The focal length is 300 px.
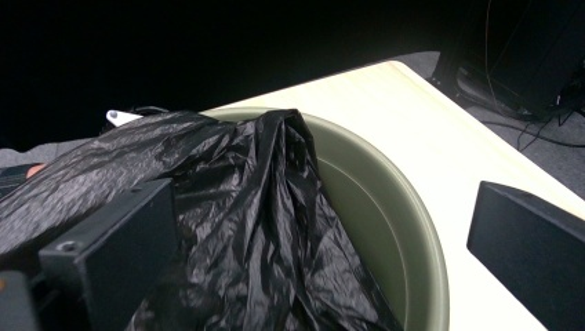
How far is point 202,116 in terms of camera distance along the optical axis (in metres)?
0.157

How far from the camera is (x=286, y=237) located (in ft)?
0.372

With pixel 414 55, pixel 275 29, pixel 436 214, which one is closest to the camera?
pixel 436 214

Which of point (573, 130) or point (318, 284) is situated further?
point (573, 130)

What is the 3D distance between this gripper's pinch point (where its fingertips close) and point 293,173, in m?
0.024

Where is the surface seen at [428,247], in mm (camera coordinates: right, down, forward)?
(66, 40, 145)

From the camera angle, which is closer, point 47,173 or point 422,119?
point 47,173

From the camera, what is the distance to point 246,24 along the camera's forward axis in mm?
1125

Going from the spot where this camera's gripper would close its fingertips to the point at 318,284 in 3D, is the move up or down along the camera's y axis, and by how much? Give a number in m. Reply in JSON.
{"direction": "down", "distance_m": 0.038}

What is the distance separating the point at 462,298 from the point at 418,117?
0.296m

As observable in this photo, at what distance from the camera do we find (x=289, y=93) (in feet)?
1.855

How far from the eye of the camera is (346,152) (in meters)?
0.204

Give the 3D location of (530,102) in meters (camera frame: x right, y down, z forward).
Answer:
(1.120, -0.294, 1.397)

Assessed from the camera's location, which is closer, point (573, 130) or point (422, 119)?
point (422, 119)

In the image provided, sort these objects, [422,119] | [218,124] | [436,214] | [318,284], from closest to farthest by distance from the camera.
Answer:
[318,284], [218,124], [436,214], [422,119]

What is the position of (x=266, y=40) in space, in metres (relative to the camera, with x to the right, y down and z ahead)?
(-0.101, -0.501, 1.201)

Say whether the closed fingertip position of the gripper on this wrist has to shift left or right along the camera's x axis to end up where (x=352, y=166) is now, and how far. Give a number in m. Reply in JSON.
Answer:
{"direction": "right", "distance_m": 0.033}

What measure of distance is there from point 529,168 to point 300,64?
1.063 m

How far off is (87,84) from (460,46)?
1600mm

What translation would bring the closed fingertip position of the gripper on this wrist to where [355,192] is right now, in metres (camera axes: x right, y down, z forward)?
(0.036, 0.013, 0.100)

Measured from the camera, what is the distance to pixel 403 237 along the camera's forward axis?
16.9 cm

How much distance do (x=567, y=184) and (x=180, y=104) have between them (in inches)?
65.19

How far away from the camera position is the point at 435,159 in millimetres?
443

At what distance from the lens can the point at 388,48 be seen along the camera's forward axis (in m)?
1.447

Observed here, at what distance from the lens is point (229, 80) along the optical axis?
1273 millimetres

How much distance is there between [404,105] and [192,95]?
978 mm

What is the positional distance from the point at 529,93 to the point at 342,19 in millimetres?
939
